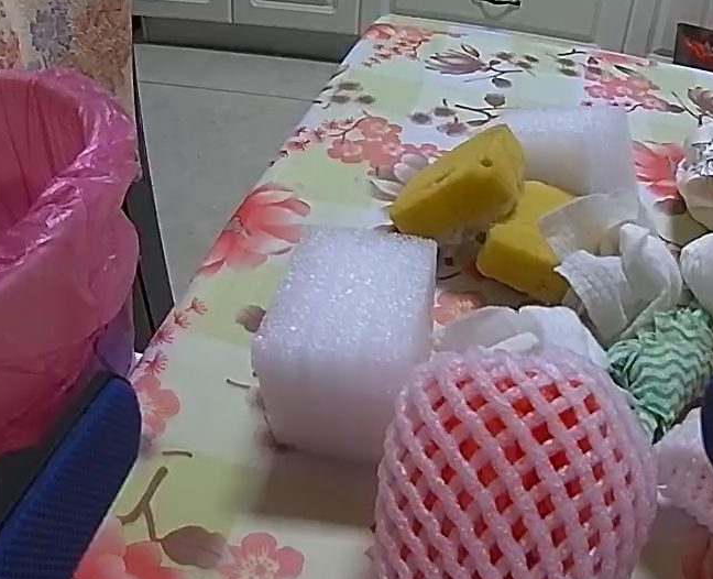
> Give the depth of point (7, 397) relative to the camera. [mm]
218 mm.
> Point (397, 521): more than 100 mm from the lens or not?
Yes.
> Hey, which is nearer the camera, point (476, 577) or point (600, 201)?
Point (476, 577).
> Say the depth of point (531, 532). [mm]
164 mm.
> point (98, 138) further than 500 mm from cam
No.
